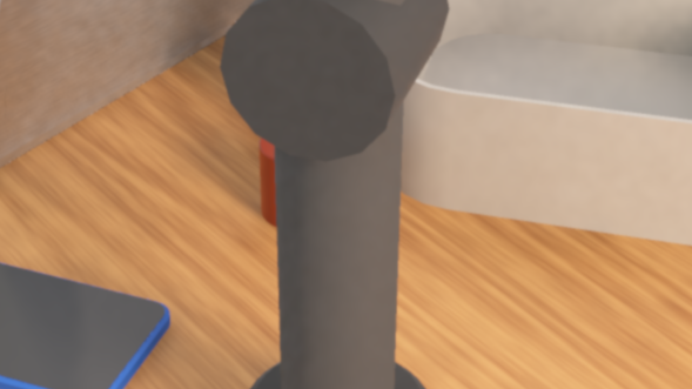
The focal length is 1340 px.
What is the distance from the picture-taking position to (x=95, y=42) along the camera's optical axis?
28.24 inches

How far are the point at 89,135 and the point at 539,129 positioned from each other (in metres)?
0.256

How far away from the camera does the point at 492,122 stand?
2.153ft

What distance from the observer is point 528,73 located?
2.638 ft

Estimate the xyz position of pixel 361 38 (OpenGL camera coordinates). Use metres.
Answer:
(0.004, 0.046, -0.393)

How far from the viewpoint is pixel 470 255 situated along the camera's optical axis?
65.9 cm

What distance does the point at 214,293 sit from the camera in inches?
24.93

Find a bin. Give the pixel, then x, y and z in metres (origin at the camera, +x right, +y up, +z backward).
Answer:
[615, 59], at (0.164, 0.082, -0.819)

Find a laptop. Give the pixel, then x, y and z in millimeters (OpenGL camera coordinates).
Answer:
(55, 14), at (-144, 89, -665)

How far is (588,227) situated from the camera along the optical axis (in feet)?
2.217

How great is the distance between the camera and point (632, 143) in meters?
0.643

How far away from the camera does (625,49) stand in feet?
2.720

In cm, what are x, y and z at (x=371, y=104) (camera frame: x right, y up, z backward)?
(0.8, 2.7, -40.4)

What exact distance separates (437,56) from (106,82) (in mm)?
203
